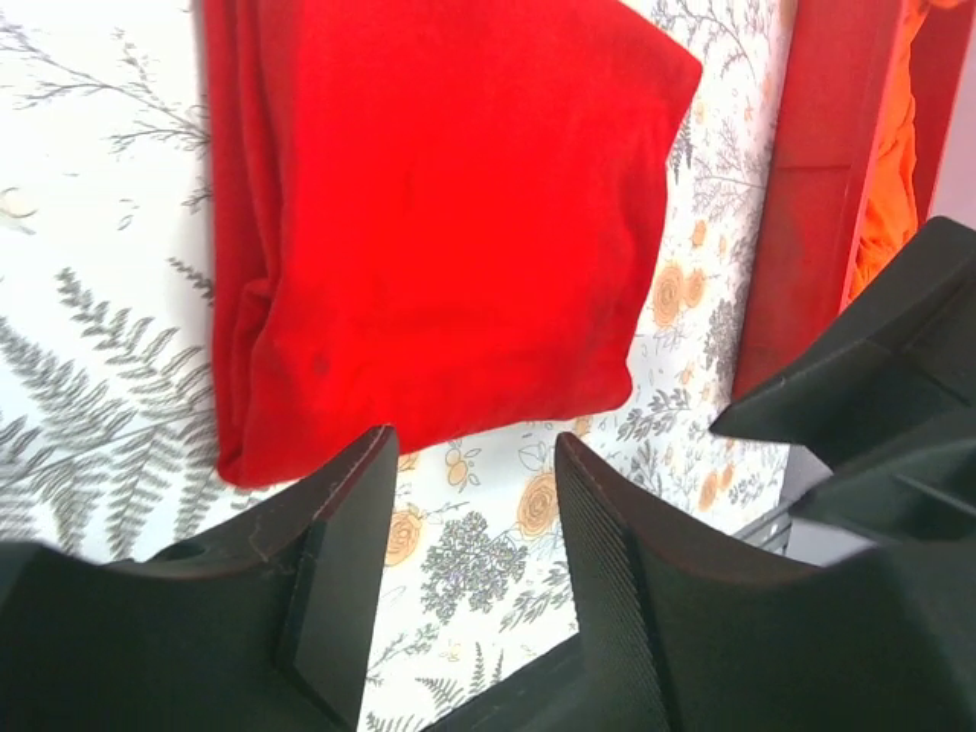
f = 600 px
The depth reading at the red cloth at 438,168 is 21.6 cm.
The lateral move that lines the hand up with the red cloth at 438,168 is 1.3 cm to the left.
